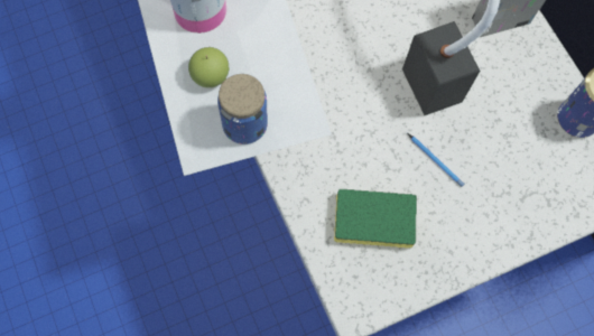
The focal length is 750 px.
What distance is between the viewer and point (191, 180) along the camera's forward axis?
69.71 inches

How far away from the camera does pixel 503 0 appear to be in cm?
111.2

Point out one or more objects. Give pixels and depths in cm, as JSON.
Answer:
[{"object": "pen", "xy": [436, 160], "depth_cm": 113.9}, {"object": "sponge", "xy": [376, 217], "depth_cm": 108.7}]

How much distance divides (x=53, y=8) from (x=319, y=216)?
1148mm

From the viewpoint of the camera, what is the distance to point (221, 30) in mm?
1210

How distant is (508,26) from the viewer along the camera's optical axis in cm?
120.5

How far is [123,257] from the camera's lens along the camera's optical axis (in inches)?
67.27

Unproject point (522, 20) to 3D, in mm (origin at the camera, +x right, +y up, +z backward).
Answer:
(357, 234, -1202)

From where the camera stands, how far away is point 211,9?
1151 millimetres

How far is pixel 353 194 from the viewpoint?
109.7cm

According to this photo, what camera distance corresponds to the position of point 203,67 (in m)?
1.125

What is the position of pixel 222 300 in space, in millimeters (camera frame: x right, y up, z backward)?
(-168, -298, -1683)
